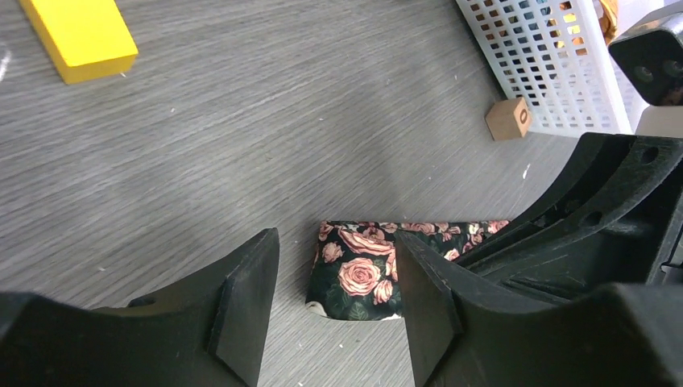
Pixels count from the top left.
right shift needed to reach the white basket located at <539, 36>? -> yes
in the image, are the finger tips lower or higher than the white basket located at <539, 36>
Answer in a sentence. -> The finger tips are lower in the image.
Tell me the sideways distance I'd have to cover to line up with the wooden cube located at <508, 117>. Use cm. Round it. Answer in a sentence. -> Taken left-right from the claw, the wooden cube located at <508, 117> is located 16cm to the right.
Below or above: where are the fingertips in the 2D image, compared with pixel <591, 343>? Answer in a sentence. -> In the 2D image, the fingertips are above pixel <591, 343>.
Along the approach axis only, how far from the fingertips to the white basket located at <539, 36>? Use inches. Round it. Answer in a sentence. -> For the fingertips to be even with the white basket located at <539, 36>, the arm must advance 8in.
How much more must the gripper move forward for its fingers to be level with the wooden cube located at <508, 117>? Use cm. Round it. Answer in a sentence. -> Along the gripper's pointing direction, the wooden cube located at <508, 117> lies ahead of the fingertips by 19cm.
